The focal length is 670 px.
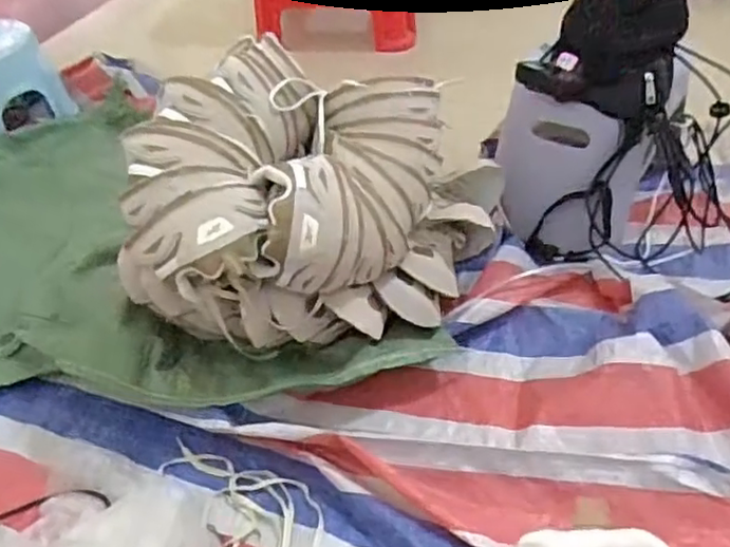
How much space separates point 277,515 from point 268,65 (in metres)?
0.549

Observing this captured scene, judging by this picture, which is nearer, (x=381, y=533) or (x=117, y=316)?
(x=381, y=533)

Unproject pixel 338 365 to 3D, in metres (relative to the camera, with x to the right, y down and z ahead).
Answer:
(-0.034, 0.120, 0.871)

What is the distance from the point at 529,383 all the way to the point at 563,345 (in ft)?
0.306

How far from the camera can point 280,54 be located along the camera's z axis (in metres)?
0.874

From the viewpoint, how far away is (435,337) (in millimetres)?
900

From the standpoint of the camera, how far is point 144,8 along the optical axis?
2076mm

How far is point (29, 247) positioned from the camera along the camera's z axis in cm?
109.2

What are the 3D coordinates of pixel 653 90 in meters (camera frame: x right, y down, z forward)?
(0.377, -0.240, 0.904)

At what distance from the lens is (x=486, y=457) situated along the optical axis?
77.7 centimetres

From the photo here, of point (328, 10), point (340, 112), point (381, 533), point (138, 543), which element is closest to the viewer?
point (138, 543)

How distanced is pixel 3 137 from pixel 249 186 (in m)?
0.825

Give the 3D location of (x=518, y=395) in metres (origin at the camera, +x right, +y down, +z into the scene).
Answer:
(0.192, 0.154, 0.859)

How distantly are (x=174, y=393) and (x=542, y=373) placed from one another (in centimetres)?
47.1

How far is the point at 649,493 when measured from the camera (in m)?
0.753

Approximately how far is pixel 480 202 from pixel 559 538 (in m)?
0.724

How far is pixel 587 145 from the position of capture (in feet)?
3.171

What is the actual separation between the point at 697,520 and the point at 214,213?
61.1cm

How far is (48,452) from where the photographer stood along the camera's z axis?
2.677 feet

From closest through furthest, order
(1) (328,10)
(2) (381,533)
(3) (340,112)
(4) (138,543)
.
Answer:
(4) (138,543)
(2) (381,533)
(3) (340,112)
(1) (328,10)

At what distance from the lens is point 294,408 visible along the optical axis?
0.838 m

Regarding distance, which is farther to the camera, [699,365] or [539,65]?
[539,65]

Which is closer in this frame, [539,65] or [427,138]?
[427,138]
